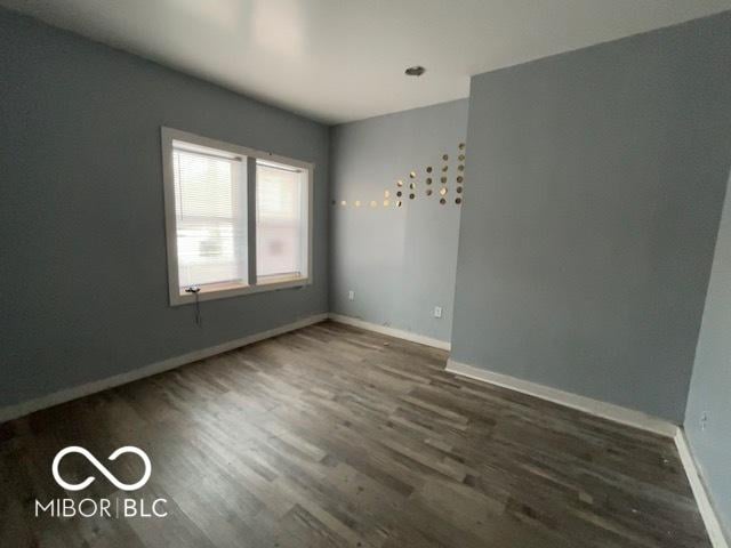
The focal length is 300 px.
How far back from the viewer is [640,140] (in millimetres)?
1975

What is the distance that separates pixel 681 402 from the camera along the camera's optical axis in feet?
6.51

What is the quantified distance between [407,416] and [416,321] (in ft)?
5.00

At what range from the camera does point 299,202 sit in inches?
154

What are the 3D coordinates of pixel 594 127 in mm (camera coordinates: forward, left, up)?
(2105, -1594, 1021)

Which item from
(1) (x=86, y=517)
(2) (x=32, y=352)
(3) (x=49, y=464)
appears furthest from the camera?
(2) (x=32, y=352)

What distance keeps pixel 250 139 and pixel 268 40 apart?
3.80 feet

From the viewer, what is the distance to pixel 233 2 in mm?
1771

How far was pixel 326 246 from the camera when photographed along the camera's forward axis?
425 cm

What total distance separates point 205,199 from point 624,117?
11.2ft

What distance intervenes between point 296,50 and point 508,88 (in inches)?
65.5

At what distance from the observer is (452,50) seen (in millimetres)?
2184

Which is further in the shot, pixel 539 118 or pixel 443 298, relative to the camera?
pixel 443 298

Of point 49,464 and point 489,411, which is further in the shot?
point 489,411

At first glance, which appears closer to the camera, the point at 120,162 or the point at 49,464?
the point at 49,464

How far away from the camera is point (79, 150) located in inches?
84.2

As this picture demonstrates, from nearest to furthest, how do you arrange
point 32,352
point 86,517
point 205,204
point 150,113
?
point 86,517
point 32,352
point 150,113
point 205,204

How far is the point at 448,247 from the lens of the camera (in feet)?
10.7

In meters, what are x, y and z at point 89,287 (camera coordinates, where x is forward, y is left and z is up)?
(2.27, 2.07, -0.10)

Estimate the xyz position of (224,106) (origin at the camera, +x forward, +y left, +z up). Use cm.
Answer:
(290, 135, 160)

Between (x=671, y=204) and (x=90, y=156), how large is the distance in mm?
3951

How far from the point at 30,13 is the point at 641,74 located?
152 inches

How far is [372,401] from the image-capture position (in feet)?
7.62
